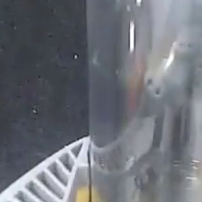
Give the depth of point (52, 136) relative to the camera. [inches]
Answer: 6.7 inches
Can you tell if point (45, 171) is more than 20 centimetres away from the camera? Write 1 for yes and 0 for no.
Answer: 0
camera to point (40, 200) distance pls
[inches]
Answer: 4.3 inches
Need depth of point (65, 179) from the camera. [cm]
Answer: 11.5 centimetres
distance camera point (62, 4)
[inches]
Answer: 6.5 inches
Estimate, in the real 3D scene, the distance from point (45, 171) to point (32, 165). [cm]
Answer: 5.7 centimetres
